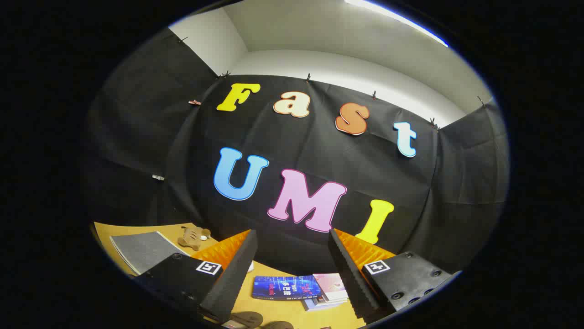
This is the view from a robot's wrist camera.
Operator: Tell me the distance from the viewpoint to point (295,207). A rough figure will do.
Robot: 0.76 m
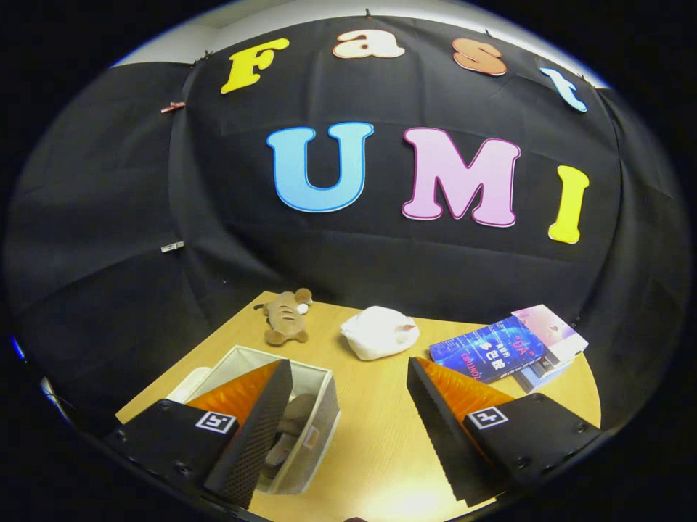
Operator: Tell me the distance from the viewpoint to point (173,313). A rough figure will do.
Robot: 0.83 m
